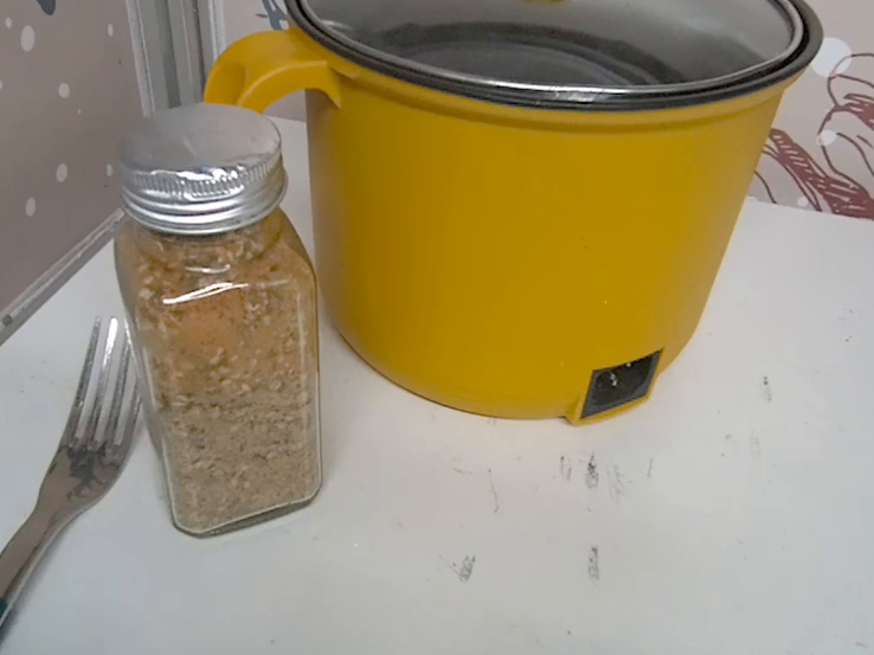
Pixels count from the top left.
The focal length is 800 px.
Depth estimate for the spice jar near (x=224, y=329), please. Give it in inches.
It's roughly 8in from the lens.
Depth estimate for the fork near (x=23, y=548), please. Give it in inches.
It's roughly 10in from the lens.
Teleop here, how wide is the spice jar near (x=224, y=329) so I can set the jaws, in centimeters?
Something like 5cm.
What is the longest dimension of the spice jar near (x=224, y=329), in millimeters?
119mm end to end.
